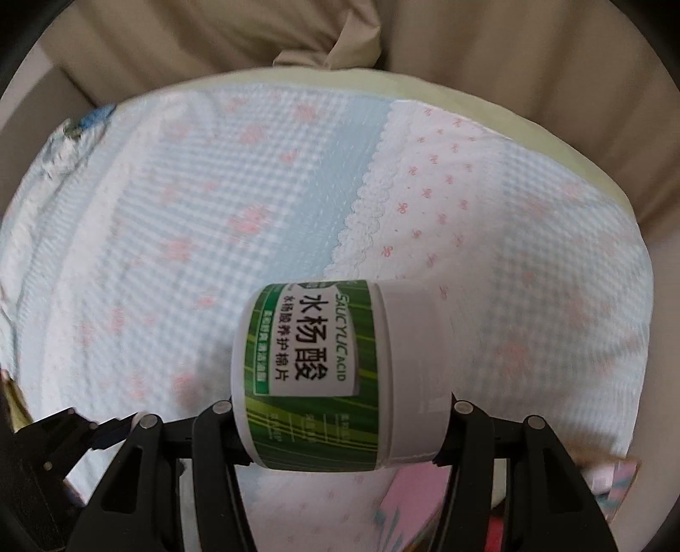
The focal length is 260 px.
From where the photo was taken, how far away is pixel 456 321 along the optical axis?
9.52 inches

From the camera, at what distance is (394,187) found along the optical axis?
28.6 cm

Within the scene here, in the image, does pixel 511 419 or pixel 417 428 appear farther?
pixel 511 419

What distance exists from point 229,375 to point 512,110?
0.659m

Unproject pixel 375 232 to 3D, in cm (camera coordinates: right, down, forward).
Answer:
(3.7, -6.0, 27.4)

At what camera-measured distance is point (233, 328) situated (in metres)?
0.258

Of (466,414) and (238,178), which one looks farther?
(238,178)

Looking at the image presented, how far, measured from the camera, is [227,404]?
8.0 centimetres

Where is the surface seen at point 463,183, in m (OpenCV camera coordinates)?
(0.152, -0.132, 0.280)

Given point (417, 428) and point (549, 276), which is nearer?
point (417, 428)

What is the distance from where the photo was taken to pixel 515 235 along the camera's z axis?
0.259 meters

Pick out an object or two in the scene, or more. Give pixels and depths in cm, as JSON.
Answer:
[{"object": "green label", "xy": [341, 382], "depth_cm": 6.7}]

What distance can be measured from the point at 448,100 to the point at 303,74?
27.8 cm

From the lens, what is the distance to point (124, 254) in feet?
0.964

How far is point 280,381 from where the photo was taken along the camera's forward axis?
6.7 centimetres

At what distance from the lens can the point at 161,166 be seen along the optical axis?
334 mm

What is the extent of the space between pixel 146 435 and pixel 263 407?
1.78 inches

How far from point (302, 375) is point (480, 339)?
0.746 ft
